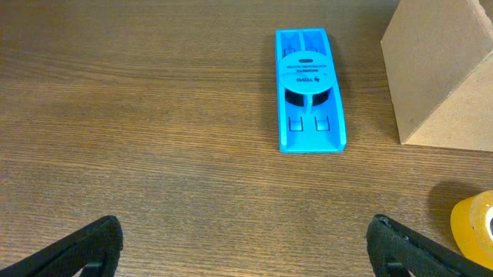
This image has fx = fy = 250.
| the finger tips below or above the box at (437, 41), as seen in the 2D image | below |
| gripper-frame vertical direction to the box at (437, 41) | up |
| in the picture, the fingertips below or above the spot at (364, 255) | above |
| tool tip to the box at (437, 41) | 184 millimetres |
